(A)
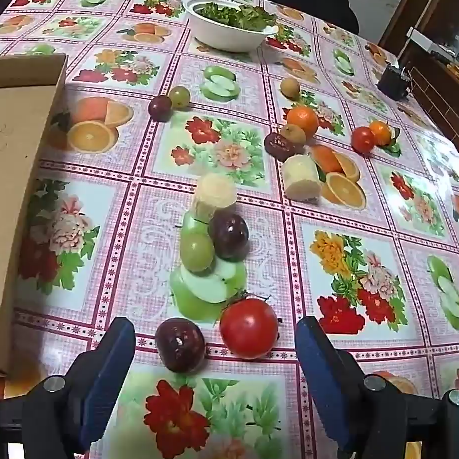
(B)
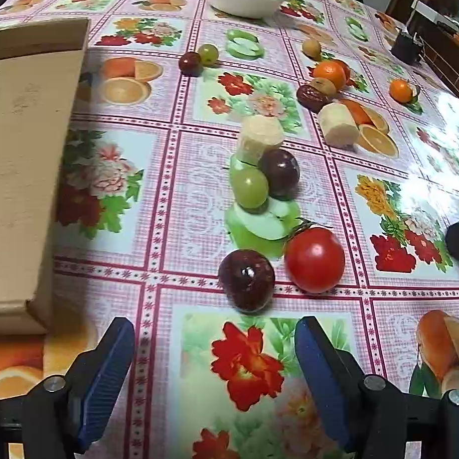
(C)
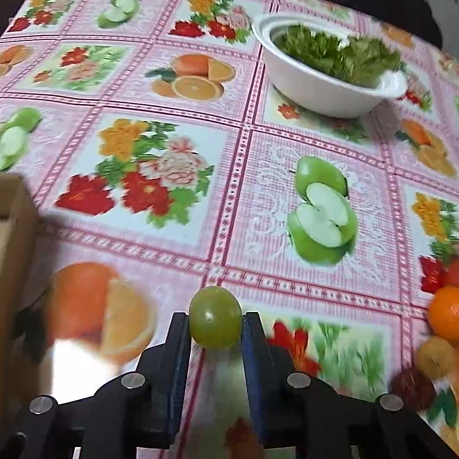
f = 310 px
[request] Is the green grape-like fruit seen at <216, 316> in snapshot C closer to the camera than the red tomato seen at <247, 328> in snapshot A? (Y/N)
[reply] Y
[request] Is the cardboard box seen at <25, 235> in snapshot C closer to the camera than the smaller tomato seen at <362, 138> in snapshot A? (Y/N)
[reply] Y
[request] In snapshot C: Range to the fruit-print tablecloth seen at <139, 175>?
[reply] 7.6 inches
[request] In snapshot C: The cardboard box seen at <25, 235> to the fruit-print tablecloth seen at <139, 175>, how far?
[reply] 3.3 inches
